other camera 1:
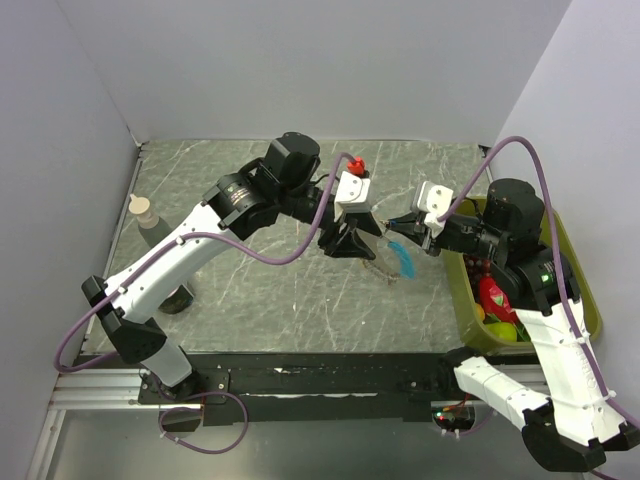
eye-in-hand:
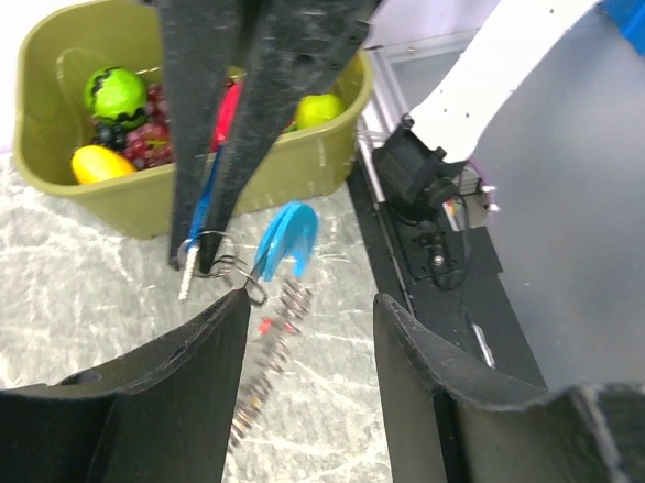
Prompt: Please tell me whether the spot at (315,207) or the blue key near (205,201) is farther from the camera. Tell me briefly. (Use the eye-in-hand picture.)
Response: The spot at (315,207).

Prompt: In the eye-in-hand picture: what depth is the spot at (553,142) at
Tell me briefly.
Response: Approximately 612 mm.

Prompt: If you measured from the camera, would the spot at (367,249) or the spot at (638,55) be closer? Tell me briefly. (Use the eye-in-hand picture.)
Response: The spot at (367,249) is closest.

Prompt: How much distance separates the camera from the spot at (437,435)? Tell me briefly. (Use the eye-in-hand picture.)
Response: Looks like 62 mm.

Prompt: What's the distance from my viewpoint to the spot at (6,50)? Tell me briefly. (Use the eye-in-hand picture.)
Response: That's 569 mm.

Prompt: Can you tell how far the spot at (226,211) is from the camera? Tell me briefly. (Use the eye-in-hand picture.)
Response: 132 mm or so.

